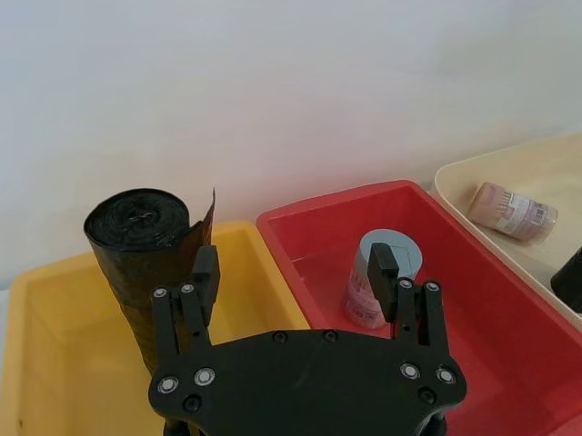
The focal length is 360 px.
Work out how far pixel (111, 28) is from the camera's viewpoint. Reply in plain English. Roughly 219mm.
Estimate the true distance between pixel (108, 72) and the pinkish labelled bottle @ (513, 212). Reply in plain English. Somewhere around 441mm.
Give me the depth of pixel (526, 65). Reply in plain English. Close to 414mm.
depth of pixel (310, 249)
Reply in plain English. That's 385mm.
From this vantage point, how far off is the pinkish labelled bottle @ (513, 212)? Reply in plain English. 426mm or so.
